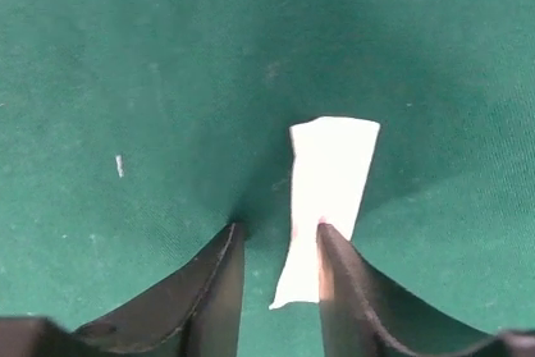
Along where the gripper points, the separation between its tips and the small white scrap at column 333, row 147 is 0.4 inches.
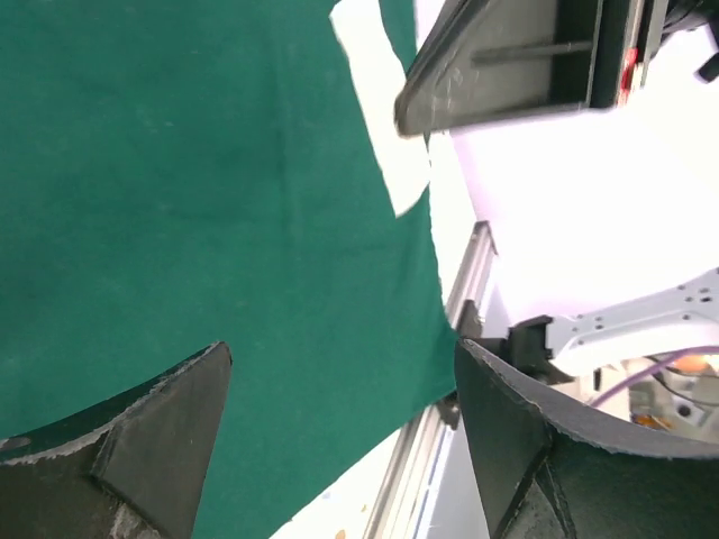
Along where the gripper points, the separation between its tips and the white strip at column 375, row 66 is 2.8 inches.
